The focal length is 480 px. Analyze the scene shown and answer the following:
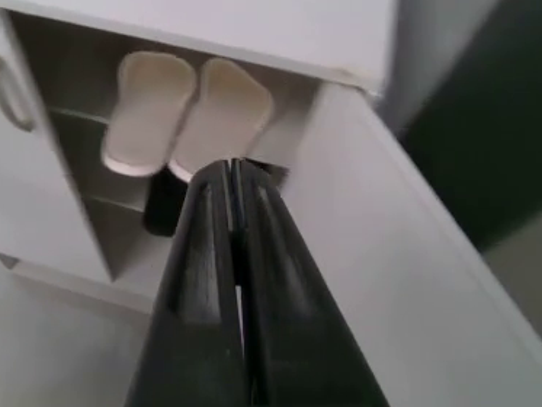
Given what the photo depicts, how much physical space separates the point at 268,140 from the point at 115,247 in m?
0.555

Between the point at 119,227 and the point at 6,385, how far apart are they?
1.472ft

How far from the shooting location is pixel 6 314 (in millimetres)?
1044

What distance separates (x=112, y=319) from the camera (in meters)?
1.073

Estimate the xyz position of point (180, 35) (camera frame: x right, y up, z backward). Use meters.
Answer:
(-0.072, 0.132, -0.365)

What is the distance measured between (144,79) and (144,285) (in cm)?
51.1

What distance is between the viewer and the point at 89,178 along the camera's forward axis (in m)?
0.788

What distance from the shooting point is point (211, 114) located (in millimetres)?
586

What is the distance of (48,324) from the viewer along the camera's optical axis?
3.449 ft

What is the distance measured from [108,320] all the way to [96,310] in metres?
0.037

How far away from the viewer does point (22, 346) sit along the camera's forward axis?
102.7 centimetres

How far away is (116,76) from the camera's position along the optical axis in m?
0.623

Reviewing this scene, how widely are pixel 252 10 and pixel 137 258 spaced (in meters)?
0.711

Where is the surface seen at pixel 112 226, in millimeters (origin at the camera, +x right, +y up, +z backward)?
(-351, -49, -1004)

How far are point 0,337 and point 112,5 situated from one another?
954mm

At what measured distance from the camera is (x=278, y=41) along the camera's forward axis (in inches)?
14.78

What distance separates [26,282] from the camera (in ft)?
3.537

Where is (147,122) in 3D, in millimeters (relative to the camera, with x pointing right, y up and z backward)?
(-155, 101, -571)
